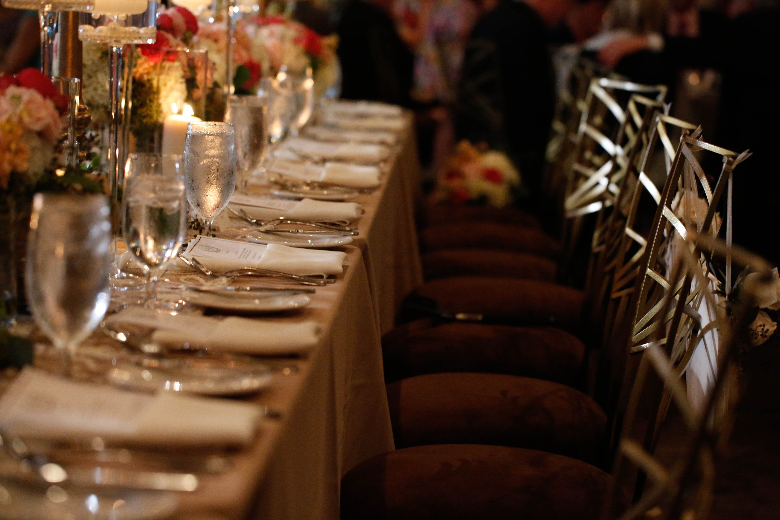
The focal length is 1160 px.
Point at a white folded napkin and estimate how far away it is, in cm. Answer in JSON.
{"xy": [224, 332], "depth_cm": 131.5}
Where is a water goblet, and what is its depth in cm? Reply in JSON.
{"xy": [69, 267], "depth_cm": 114.0}
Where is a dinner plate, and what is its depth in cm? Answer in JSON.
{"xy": [191, 378], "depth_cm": 121.2}
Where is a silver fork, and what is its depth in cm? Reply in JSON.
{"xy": [255, 273], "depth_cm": 157.7}
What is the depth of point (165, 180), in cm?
135.0
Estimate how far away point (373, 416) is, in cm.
174.2
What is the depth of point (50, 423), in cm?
110.2
